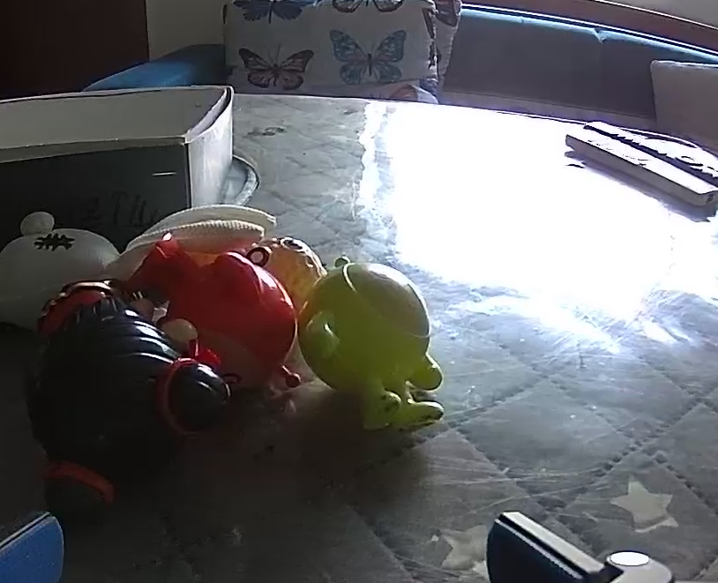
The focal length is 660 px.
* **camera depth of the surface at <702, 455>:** 0.234 meters.
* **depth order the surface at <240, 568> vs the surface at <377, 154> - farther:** The surface at <377, 154>.
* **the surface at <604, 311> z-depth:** 0.331 meters.
